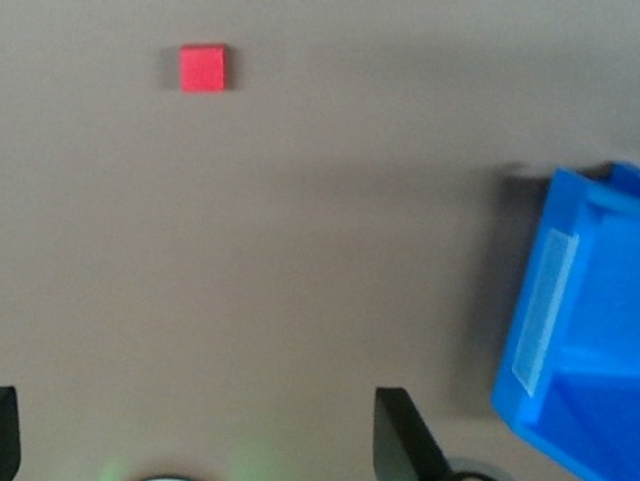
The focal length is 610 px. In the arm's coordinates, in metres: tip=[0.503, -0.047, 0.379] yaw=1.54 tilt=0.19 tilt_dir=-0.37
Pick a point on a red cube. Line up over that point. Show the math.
Red cube: pixel (202, 60)
Going straight down, the gripper lands at: (250, 155)
Offset right in the picture ~ -0.037 m
Offset up in the picture ~ 0.083 m
Picture right, in the arm's axes = (cos(yaw), sin(yaw)) = (cos(1.54), sin(1.54)) = (0.031, 1.000)
Picture up, in the arm's axes = (-sin(yaw), cos(yaw)) = (-1.000, 0.031)
Move = offset right * picture right + offset up * picture up = -0.037 * (0.031, 1.000) + 0.083 * (-1.000, 0.031) = (-0.084, -0.034) m
Target = tip + move = (0.503, -0.047) + (-0.084, -0.034) = (0.419, -0.081) m
Distance to move = sqrt((-0.084)**2 + (-0.034)**2) = 0.091 m
Already lined up (within 0.02 m)? 0.091 >= 0.02, so no
